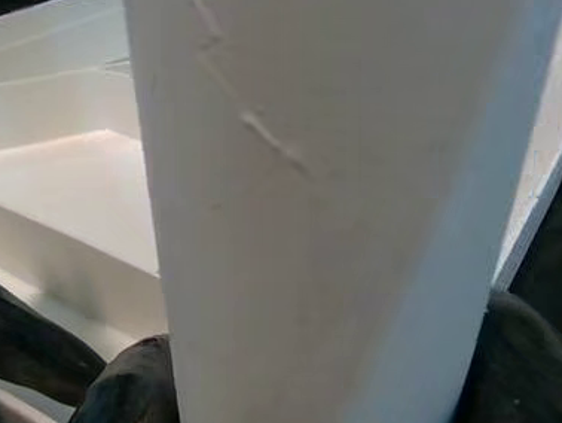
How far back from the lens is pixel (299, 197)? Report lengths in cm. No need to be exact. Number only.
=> 5
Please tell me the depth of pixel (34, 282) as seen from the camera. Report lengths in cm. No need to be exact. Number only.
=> 22
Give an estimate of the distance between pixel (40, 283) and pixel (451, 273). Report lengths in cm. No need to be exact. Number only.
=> 19
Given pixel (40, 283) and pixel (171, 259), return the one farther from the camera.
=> pixel (40, 283)
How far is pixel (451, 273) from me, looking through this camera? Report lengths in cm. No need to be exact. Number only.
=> 6
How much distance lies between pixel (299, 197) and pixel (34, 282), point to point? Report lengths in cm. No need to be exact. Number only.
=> 19
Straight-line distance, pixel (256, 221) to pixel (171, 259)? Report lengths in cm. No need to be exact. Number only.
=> 1
